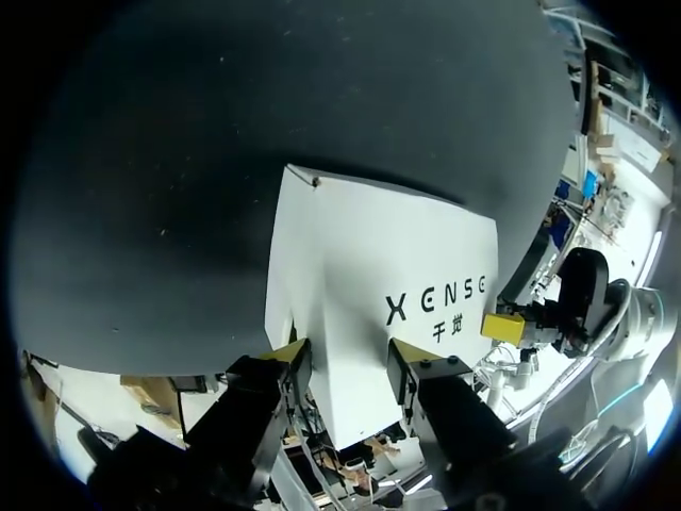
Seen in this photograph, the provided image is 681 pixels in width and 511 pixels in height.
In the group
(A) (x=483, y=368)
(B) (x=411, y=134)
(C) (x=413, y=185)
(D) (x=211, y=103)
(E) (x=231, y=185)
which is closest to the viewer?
(D) (x=211, y=103)

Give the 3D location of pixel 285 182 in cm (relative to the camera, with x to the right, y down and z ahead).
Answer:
(-3.7, -4.6, 11.8)

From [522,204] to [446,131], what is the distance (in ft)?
0.958

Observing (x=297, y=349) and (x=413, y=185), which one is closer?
(x=297, y=349)

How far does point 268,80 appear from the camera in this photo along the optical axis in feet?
0.272

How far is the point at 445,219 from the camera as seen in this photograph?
147mm

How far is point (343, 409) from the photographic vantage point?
0.341 ft

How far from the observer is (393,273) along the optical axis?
11.9cm

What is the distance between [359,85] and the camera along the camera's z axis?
0.105m

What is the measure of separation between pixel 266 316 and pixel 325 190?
0.399ft

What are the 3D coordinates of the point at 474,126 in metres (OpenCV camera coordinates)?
(0.119, -0.132, 0.162)

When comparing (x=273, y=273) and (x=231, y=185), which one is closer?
(x=231, y=185)

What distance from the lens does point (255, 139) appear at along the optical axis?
0.331 ft

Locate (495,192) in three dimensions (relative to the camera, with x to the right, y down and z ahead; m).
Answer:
(0.193, -0.095, 0.242)

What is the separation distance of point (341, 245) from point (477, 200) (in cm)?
21.3

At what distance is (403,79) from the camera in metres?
0.112

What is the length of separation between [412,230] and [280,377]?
0.103m

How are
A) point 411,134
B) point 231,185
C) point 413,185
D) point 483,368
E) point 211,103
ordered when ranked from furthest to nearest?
point 483,368, point 413,185, point 411,134, point 231,185, point 211,103

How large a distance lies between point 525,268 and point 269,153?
1134 mm

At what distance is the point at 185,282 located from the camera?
125 millimetres

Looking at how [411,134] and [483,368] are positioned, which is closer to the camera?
[411,134]

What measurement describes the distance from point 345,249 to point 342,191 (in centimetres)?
2.8

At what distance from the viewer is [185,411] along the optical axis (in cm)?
123.7
